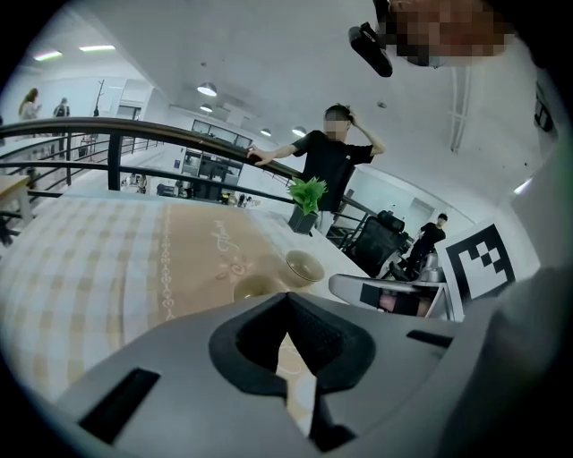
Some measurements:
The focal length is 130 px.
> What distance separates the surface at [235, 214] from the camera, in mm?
Looking through the camera, the surface at [235, 214] is about 543mm away.
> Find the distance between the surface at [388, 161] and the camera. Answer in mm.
Looking through the camera, the surface at [388, 161] is about 2811mm away.
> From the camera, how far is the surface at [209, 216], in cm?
The surface at [209, 216] is at a depth of 45.0cm.
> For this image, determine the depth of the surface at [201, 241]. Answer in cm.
The surface at [201, 241] sits 33.1cm from the camera.
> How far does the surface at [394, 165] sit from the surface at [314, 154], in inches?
The distance of the surface at [314, 154] from the surface at [394, 165] is about 130.4in.
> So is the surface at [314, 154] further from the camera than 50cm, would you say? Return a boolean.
True
